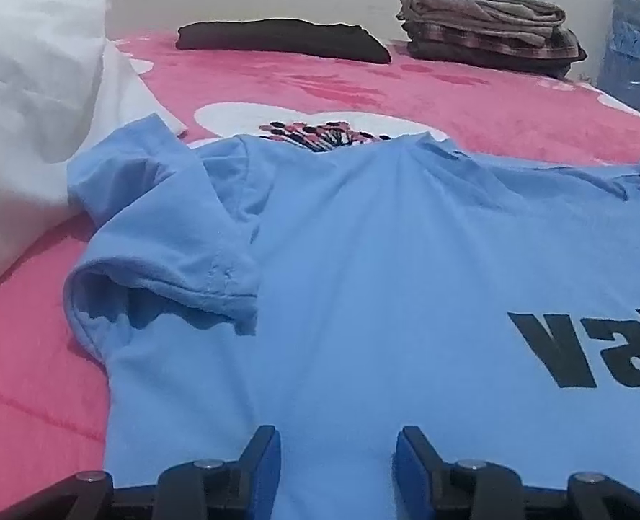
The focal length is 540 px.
The crumpled white garment near <1, 98>: less than 0.3 m from camera? (Y/N)
Y.
Tell me the distance between the spot at <317, 358> and the light blue T-shirt near <405, 293>. Round it.
0.05 m
how far away is the spot at <140, 106> from the camera in this shot
Round it.
I'd say 0.35 m.
Compute the depth of the light blue T-shirt near <405, 293> in camera coordinates. Round it.
Looks like 0.21 m.
depth check: the spot at <584, 118> beyond the folded black garment near <282, 38>? (Y/N)
N.
Say the depth of the spot at <344, 382>. Round it.
Approximately 0.17 m.
What is the distance between the camera and the spot at <383, 317>? Round it.
Somewhere near 0.20 m.
